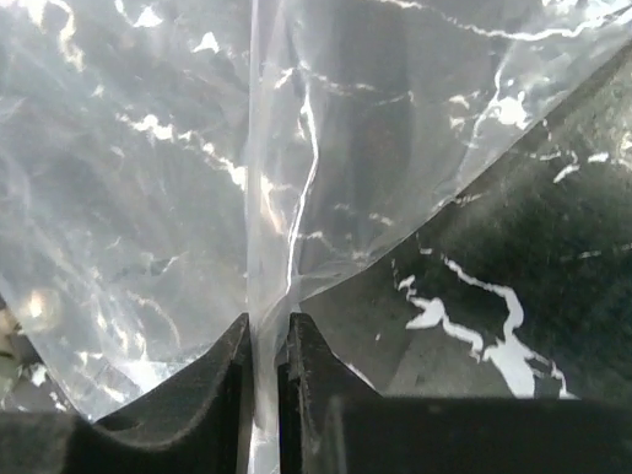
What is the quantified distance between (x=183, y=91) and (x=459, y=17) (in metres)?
0.10

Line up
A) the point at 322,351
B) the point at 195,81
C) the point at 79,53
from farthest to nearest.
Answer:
the point at 79,53, the point at 195,81, the point at 322,351

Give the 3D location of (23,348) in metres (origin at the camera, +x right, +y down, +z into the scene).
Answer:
(-0.159, 0.061, 0.281)

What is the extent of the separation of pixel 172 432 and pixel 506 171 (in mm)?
99

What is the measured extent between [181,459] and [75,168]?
215 mm

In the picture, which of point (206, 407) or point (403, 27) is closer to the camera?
point (206, 407)

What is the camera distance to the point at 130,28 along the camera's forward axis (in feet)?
0.68

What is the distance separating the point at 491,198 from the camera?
0.436 ft

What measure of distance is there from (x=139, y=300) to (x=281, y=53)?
0.417ft

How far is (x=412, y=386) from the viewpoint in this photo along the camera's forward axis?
15.7 cm

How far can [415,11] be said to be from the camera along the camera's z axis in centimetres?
13.6

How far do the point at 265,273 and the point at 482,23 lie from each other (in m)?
0.10

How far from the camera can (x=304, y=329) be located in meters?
0.13

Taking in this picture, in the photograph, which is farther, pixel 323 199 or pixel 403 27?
pixel 323 199

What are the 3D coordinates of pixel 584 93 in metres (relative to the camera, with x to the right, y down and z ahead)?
(0.057, -0.030, 0.117)

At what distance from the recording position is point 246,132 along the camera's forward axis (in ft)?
0.58

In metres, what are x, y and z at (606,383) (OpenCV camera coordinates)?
(0.068, 0.034, 0.124)

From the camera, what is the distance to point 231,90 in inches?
7.04

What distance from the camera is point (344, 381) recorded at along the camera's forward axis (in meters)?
0.09

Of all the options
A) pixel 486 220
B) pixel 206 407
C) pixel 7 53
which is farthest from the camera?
pixel 7 53

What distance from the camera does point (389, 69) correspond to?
0.14 meters

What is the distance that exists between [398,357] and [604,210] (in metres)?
0.07

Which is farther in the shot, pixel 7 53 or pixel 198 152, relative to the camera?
pixel 7 53
